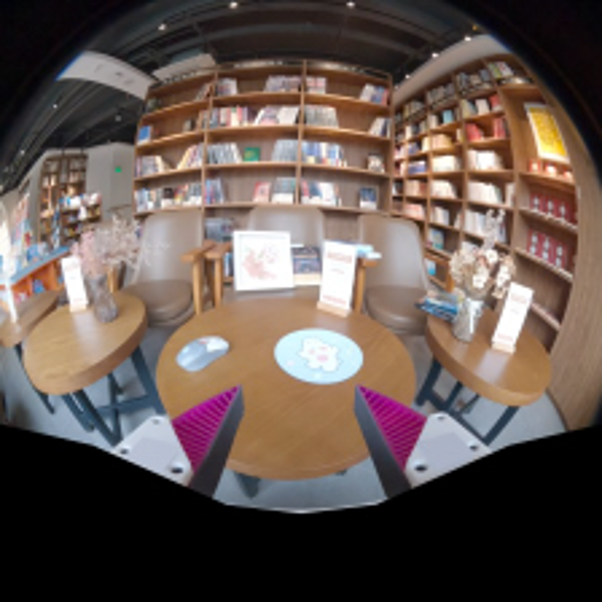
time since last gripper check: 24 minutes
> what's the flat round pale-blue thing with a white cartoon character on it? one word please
mat
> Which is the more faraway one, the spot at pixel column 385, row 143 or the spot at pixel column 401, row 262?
the spot at pixel column 385, row 143
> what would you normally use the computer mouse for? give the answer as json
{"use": "moving the pointer and clicking on a computer"}
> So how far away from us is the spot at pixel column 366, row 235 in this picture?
1.28 meters
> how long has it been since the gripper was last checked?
24 minutes
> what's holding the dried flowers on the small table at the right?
it's a clear vase.
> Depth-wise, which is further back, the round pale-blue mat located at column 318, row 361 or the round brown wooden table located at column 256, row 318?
the round brown wooden table
